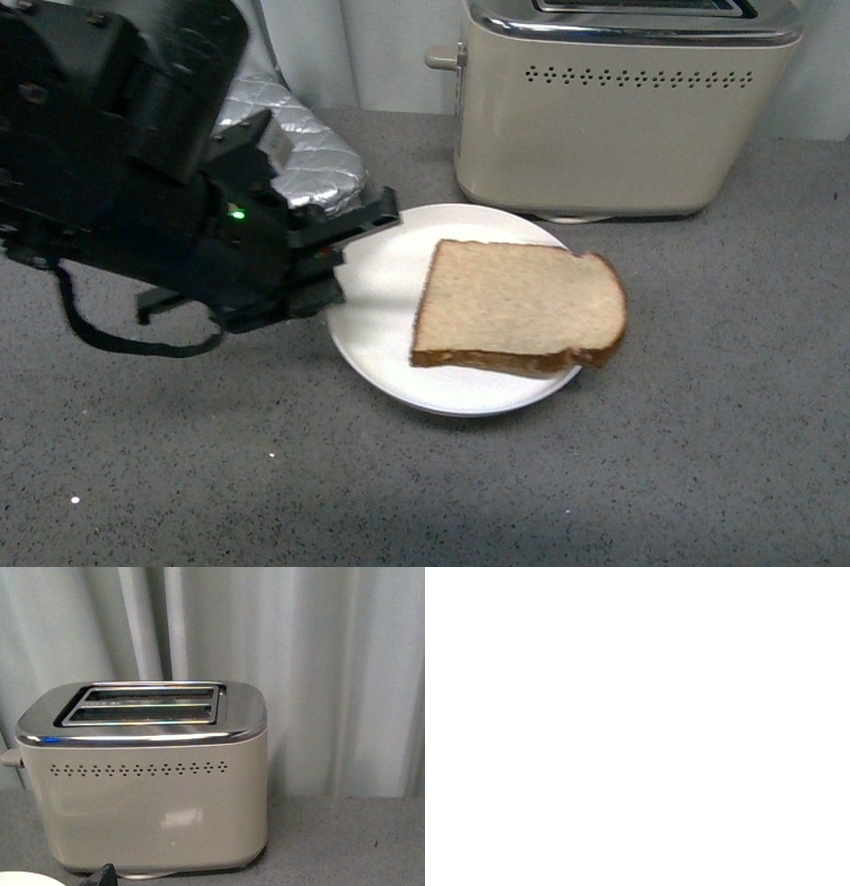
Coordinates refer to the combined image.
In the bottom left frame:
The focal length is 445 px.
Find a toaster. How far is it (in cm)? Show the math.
Location: (148, 784)
Edges: (30, 779), (266, 779)
Span in the image = 266 − 30 = 236 px
Real span ≈ 23.3 cm
Depth = focal length × real span ÷ span in the image = 445 × 23.3 ÷ 236 = 43.9 cm
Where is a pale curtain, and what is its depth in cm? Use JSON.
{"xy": [365, 651], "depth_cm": 58.4}
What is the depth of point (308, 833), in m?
0.570
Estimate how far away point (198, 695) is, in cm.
49.9
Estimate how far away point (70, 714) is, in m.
0.445
